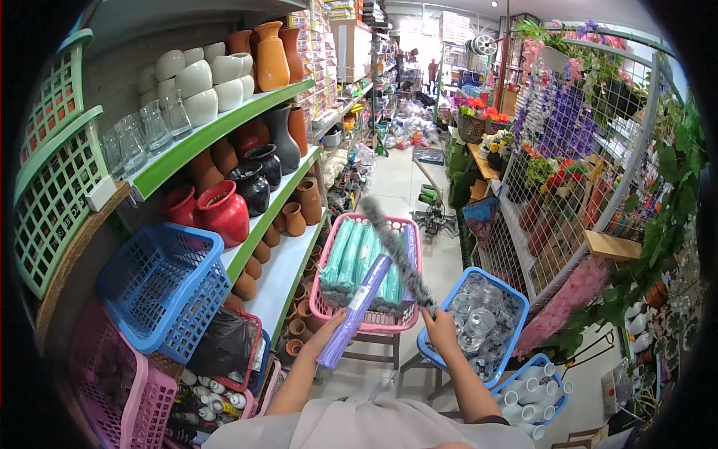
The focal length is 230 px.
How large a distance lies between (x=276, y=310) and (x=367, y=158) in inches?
72.06

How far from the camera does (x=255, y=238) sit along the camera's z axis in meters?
0.649

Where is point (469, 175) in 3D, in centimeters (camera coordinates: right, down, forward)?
(120.3, -53.3, 238.8)

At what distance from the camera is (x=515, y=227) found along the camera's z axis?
3.677 feet

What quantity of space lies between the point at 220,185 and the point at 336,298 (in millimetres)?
507

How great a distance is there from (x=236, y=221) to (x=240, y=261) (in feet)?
0.390

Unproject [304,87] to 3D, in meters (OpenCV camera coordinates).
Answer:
(-0.240, -0.543, 0.780)

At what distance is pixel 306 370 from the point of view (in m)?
0.410

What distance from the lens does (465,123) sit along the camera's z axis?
1.857 metres

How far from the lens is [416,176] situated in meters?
2.795

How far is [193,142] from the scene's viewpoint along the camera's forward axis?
0.345 m

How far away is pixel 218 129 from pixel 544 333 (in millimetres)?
1264

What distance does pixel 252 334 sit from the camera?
63.7 centimetres

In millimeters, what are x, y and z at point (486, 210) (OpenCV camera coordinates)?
(821, -81, 1382)

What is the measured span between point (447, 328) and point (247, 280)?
77.0 cm

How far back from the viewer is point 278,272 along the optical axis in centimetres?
101.4

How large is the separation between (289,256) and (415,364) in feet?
2.923

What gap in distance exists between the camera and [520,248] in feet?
3.285
